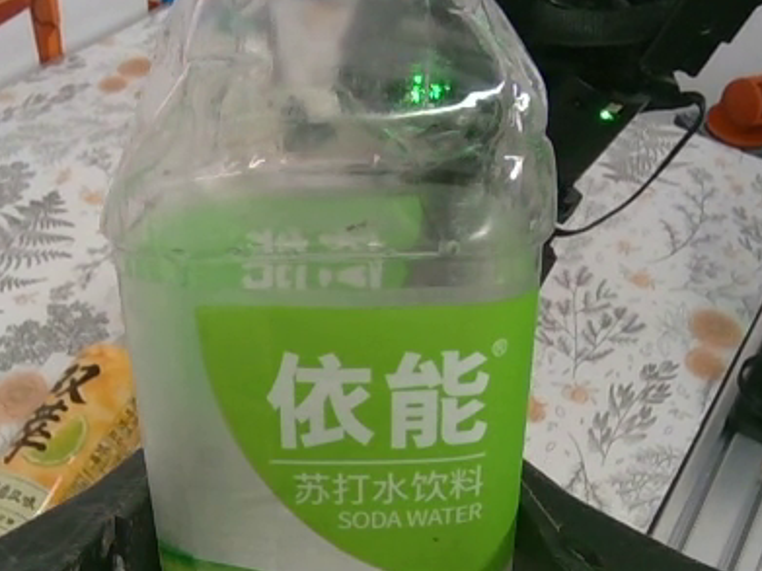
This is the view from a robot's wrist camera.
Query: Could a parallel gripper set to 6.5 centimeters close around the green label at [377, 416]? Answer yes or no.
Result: Yes.
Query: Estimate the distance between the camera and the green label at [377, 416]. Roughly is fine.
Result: 9 centimeters.
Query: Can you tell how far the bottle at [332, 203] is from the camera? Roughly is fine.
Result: 8 centimeters.
